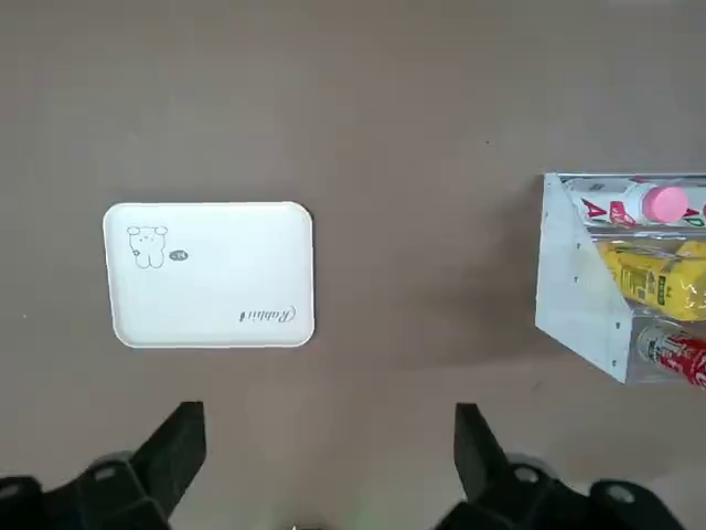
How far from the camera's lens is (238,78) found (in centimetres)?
60.3

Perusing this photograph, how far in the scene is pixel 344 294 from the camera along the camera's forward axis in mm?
659

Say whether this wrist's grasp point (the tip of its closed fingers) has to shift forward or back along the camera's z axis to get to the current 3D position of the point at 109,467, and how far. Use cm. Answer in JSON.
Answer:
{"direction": "back", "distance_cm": 5.8}

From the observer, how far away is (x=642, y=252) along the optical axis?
47.5cm

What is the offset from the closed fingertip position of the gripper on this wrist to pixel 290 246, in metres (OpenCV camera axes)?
(-0.088, -0.087, 0.484)

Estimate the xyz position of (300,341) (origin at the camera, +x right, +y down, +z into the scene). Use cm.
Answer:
(-8.4, 11.0, 66.7)

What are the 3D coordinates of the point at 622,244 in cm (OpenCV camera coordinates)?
(32.5, -3.2, 51.5)

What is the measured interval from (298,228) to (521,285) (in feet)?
1.161

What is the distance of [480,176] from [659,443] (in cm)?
54.9

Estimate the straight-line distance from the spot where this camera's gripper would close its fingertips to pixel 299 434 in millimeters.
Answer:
588

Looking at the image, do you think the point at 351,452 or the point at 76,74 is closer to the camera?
the point at 76,74

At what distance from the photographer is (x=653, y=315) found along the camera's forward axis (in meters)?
0.442

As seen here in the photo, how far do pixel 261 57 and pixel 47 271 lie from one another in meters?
0.451

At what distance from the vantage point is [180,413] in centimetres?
13.2

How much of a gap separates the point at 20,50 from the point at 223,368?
0.532 metres

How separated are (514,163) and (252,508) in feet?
2.295

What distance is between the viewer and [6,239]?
63.2cm

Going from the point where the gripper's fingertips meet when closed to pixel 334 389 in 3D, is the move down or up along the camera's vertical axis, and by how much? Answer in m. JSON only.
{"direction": "down", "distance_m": 0.138}

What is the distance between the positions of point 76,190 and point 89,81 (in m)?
0.156

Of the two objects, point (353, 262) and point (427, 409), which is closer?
point (353, 262)

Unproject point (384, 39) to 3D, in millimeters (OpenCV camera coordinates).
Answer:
(42, -326, 599)

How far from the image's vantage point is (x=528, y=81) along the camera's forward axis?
613 millimetres

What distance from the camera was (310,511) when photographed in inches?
28.42

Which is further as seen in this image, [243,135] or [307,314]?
[307,314]

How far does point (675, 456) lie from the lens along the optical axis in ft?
2.369
